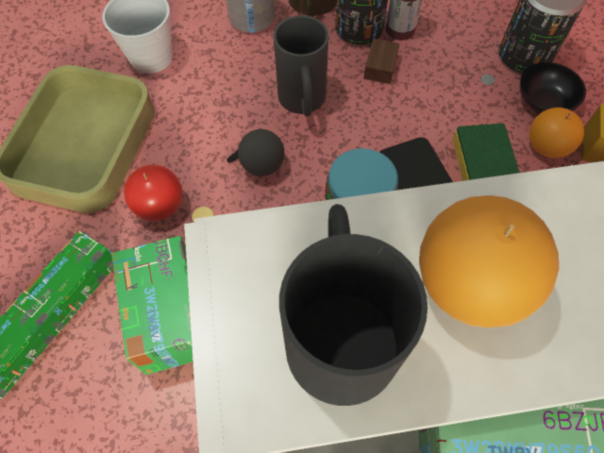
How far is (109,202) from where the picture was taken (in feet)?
2.158

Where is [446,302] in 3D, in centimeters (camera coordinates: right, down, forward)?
(8.8, 4.6, 32.9)

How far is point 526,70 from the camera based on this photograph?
2.338ft

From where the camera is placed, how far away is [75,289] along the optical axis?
1.891ft

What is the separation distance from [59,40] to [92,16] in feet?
0.202

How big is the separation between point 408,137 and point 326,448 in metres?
0.417

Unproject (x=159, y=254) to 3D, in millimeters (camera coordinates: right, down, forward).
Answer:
(-145, 28, 550)

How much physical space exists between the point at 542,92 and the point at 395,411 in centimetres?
55.0

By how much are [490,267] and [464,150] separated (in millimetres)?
379

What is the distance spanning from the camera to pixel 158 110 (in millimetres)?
724

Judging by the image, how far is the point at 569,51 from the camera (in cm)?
76.4

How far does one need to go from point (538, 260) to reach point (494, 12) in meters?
0.610

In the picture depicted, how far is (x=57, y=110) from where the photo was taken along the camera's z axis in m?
0.722

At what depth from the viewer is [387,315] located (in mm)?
361

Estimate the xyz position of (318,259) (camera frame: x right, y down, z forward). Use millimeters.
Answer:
(9, 18, 307)

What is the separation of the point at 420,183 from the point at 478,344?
1.074 ft

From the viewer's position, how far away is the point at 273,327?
36.8cm

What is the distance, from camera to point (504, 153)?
65.5 cm
